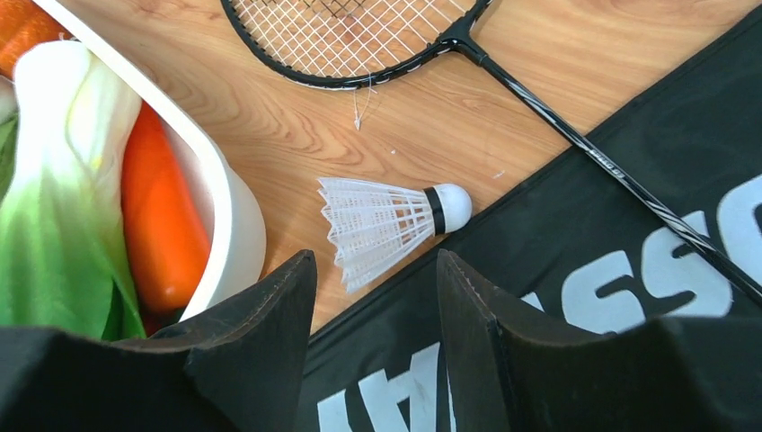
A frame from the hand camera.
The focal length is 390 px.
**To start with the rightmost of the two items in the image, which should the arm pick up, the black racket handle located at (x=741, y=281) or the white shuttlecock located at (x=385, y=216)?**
The black racket handle

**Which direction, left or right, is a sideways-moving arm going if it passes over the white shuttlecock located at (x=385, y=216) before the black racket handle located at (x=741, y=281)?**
Right

